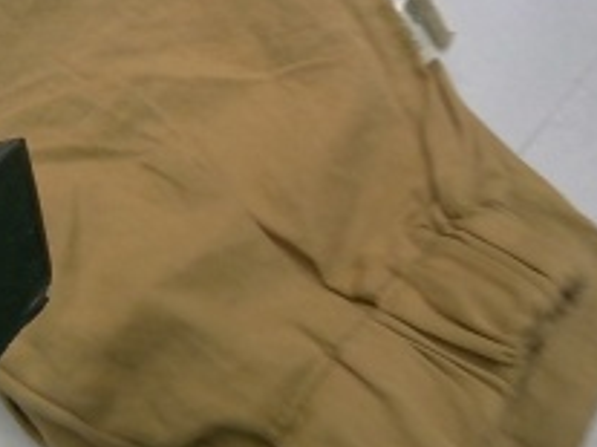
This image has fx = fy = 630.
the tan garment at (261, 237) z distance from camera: 15.6 cm
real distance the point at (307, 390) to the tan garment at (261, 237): 4.2 cm
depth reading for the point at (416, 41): 19.9 cm
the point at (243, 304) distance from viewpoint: 14.3 cm
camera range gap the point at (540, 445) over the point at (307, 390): 3.5 cm
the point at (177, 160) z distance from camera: 16.8 cm
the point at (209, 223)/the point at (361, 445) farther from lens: the point at (209, 223)
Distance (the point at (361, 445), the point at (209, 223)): 6.4 cm
